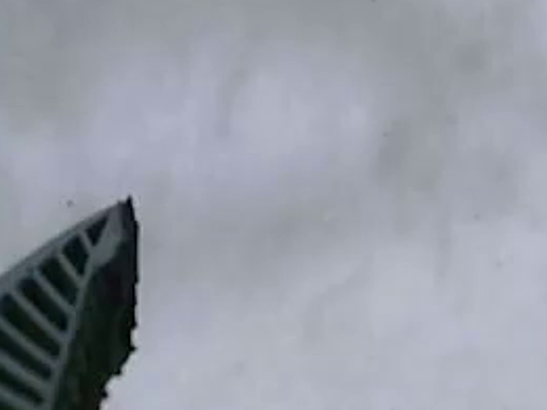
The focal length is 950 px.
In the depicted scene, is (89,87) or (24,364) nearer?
(24,364)

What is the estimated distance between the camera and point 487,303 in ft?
0.526

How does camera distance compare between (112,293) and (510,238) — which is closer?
(112,293)

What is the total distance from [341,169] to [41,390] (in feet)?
0.222

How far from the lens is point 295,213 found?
15.2 cm

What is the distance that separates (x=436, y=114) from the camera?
0.151 meters

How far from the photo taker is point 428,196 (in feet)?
0.506

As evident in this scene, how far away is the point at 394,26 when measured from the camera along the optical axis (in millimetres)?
146

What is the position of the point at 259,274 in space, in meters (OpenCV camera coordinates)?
(-0.002, 0.011, 0.154)

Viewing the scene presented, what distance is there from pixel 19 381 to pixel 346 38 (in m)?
0.074

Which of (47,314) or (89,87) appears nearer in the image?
(47,314)

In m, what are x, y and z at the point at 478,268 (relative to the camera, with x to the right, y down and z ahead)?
(0.033, 0.010, 0.159)

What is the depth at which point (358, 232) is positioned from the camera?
154 mm

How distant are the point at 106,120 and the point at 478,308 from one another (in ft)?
0.222

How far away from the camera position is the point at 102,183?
14.7 cm

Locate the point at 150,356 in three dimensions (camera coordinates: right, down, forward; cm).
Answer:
(-2.0, 2.4, 15.5)

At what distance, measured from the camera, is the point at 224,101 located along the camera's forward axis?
145 mm

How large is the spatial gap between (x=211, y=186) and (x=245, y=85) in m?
0.017

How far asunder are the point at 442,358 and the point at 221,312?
0.122 ft

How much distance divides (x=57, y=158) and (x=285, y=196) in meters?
0.036

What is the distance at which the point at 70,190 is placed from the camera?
0.146 m
